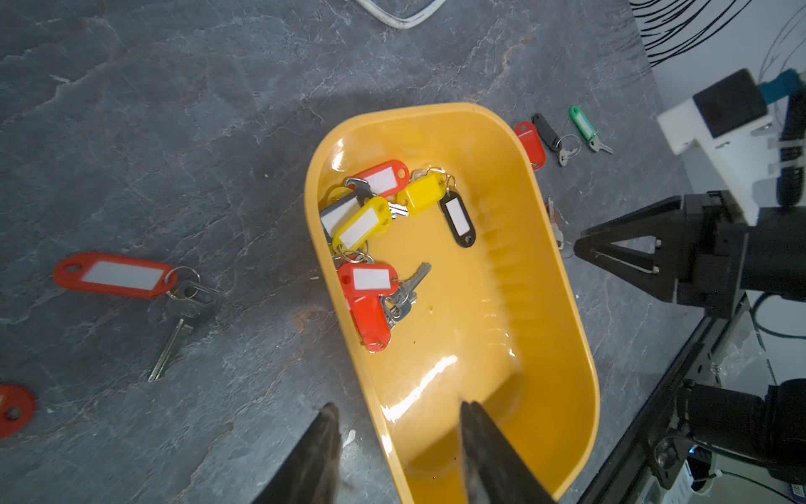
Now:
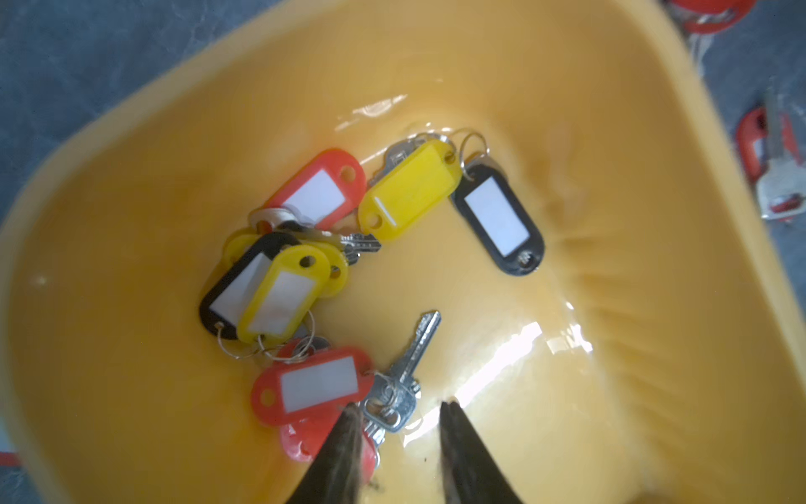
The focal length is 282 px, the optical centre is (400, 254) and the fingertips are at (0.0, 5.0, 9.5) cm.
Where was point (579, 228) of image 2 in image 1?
[491, 226]
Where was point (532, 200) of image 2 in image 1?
[472, 212]
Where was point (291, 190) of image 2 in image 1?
[370, 173]
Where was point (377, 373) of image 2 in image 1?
[398, 283]
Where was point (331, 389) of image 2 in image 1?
[377, 284]
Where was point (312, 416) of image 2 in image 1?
[367, 296]
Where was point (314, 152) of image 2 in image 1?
[387, 159]
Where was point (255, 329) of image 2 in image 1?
[342, 239]
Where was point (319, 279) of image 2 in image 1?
[380, 221]
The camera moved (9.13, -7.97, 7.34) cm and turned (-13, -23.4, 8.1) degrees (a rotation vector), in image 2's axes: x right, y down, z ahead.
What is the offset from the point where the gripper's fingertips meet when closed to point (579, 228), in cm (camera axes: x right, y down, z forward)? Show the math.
Match in image 1: (491, 226)
Lens distortion: small
With the camera's turn undone = (491, 226) rotated by (13, 23.4, -8.1) degrees = (648, 113)
Parallax in y = 113 - 228 = -115 px
Pixels from centre = 113 - 254 = -141 px
Depth = (focal length · move down - pixels from centre · move ahead) / parallax = (282 · (-7.97) - (-141) · 7.34) / (-115) = (-2247.54 - (-1034.94)) / (-115) = -1212.6 / (-115) = 10.5 cm
Right of the camera = (x - centre x) · depth / focal length = (579 - 400) · 10.5 / 282 = 6.7 cm
Down from the camera = (y - centre y) · depth / focal length = (228 - 254) · 10.5 / 282 = -1.0 cm
Offset = (right, down, depth) - fingertips = (6.7, -1.0, 10.5) - (0.0, 5.0, 9.5) = (6.7, -6.0, 1.0) cm
Between the fingers? no
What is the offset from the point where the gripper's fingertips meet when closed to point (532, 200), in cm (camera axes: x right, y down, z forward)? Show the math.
Match in image 1: (472, 212)
Lens distortion: small
With the camera's turn undone = (472, 212) rotated by (13, 23.4, -8.1) degrees = (616, 101)
Parallax in y = 101 - 200 = -99 px
Pixels from centre = 101 - 254 = -153 px
Depth = (focal length · move down - pixels from centre · move ahead) / parallax = (282 · (-7.97) - (-153) · 7.34) / (-99) = (-2247.54 - (-1123.02)) / (-99) = -1124.52 / (-99) = 11.4 cm
Right of the camera ≈ 5.3 cm
Down from the camera ≈ -2.0 cm
Offset = (right, down, depth) - fingertips = (5.3, -2.0, 11.4) - (0.0, 5.0, 9.5) = (5.3, -7.0, 1.9) cm
Between the fingers? no
